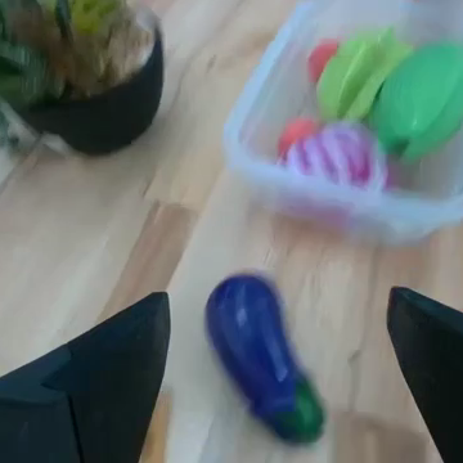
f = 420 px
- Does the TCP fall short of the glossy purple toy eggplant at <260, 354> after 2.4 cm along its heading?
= yep
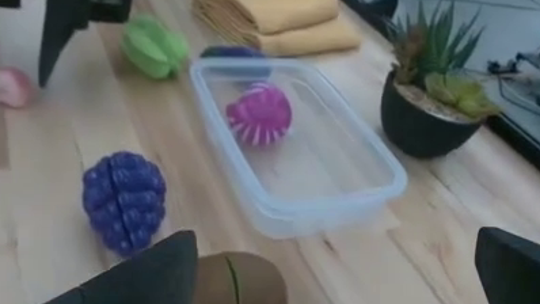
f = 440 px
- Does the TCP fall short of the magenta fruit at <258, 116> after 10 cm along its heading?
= yep
